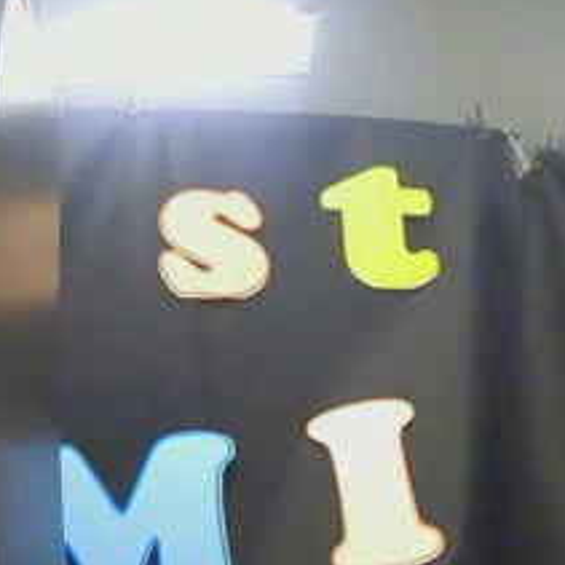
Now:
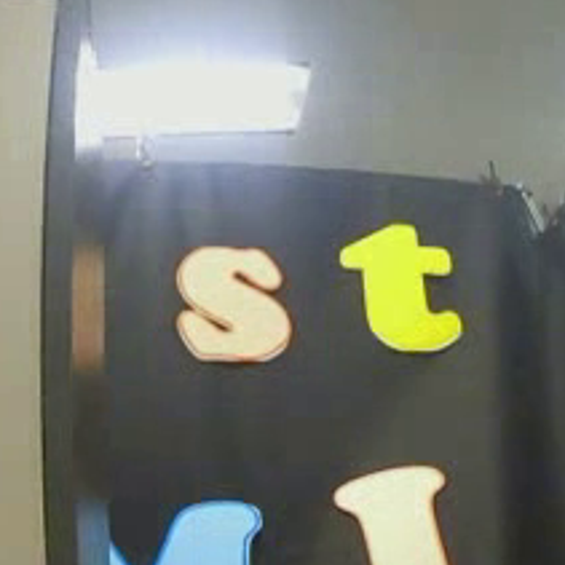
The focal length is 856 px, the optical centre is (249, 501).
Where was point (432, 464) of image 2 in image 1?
[403, 397]
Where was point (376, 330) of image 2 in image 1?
[354, 269]
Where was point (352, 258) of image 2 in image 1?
[333, 199]
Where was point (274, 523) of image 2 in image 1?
[247, 452]
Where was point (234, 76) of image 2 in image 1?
[241, 25]
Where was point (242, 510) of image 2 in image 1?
[217, 440]
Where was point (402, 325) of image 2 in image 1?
[380, 263]
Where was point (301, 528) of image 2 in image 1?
[273, 458]
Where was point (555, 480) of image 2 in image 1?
[523, 416]
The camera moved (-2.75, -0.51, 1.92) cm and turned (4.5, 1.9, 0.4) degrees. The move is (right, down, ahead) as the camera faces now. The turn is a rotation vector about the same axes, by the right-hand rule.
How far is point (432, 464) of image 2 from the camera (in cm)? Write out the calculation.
Same point in image 1: (403, 397)
Lens distortion: too large to triangulate
Estimated depth ≈ 42.4 cm
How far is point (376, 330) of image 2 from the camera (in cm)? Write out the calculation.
Same point in image 1: (354, 269)
Lens distortion: too large to triangulate
Estimated depth ≈ 45.1 cm
